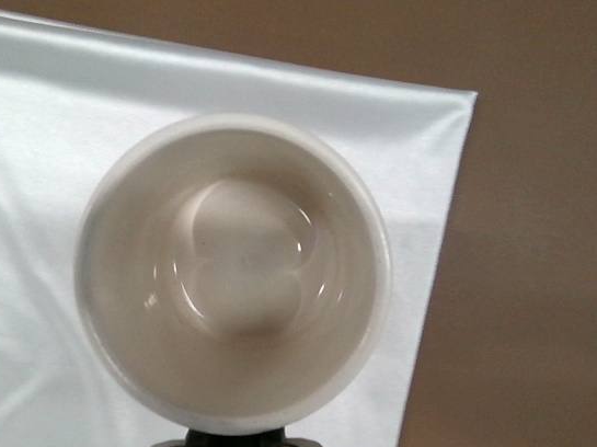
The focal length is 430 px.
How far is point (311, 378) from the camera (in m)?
0.15
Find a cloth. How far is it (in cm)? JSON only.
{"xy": [31, 104], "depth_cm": 29.8}
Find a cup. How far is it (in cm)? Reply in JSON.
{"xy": [233, 268], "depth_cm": 20.0}
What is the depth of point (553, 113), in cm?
27.8
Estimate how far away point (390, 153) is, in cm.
28.4
